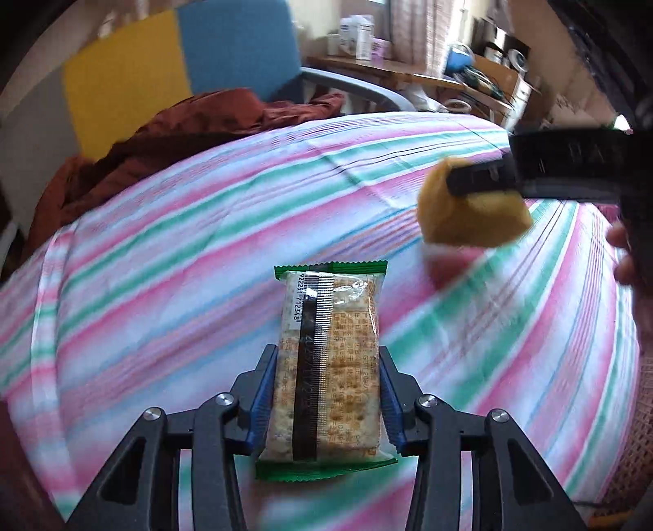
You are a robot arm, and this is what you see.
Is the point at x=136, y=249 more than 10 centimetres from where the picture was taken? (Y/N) Y
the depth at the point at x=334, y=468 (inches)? Approx. 3 inches
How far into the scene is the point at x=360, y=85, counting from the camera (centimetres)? Approx. 49 centimetres
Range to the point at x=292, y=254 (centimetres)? Approx. 16 centimetres
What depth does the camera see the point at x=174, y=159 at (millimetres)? Approx. 280 millimetres
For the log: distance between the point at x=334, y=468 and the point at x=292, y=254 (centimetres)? Approx. 13 centimetres
